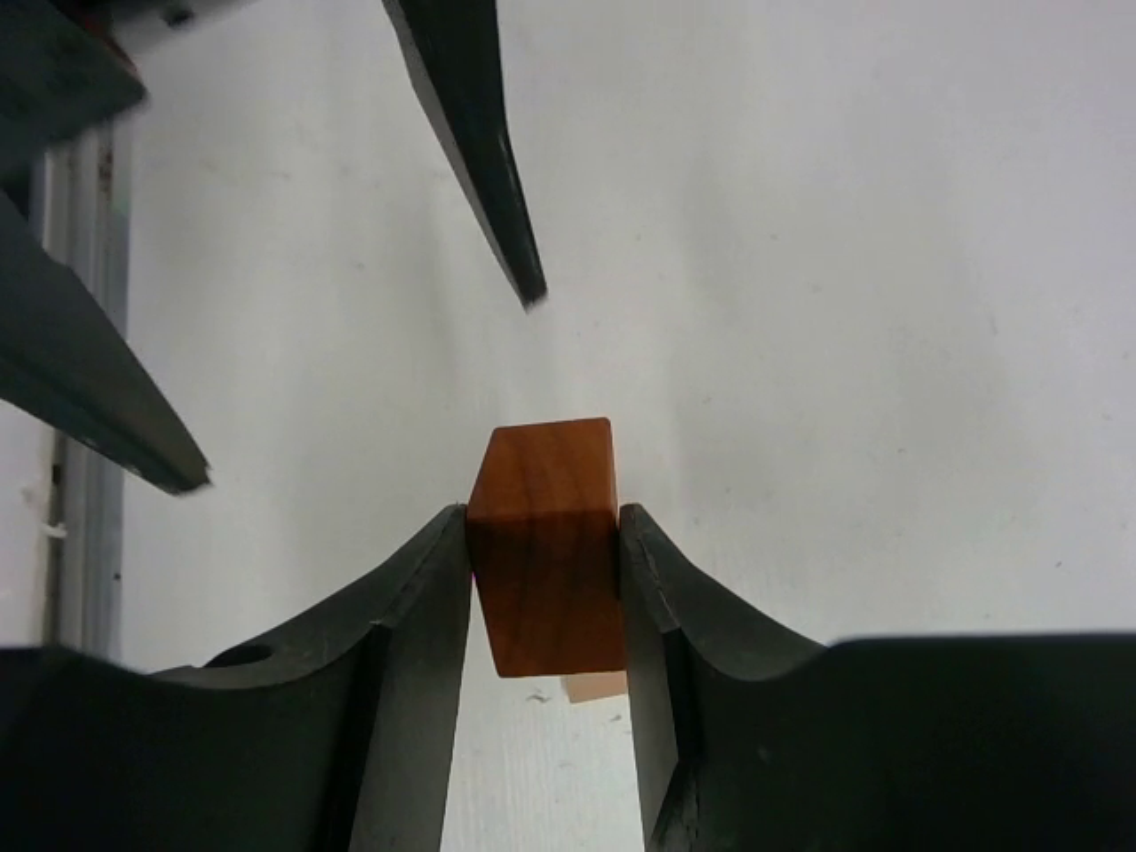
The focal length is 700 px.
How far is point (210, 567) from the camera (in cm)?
31.4
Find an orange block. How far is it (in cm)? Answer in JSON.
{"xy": [542, 504], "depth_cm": 13.9}
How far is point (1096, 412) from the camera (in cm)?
33.0
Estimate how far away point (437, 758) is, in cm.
10.6
